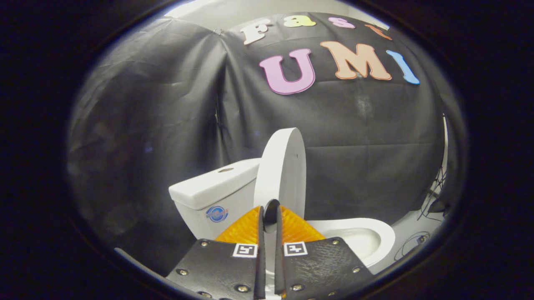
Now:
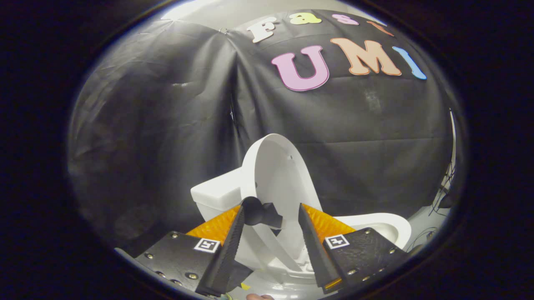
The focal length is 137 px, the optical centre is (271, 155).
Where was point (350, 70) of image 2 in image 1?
[337, 74]
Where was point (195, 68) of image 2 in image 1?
[185, 68]
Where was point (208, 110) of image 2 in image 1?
[193, 110]
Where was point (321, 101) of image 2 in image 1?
[306, 104]
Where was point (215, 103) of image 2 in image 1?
[200, 104]
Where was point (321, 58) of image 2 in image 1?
[309, 62]
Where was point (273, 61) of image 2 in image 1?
[261, 63]
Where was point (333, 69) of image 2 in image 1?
[319, 73]
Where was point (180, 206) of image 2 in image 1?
[163, 206]
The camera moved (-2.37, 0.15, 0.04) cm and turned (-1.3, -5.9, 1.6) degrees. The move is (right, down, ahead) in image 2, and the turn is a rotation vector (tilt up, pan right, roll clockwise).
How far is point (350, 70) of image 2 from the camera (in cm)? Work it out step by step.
In image 1: (337, 74)
Lens distortion: too large to triangulate
Estimated depth ≈ 46.5 cm
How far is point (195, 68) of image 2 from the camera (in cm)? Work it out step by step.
In image 1: (185, 68)
Lens distortion: too large to triangulate
Estimated depth ≈ 58.1 cm
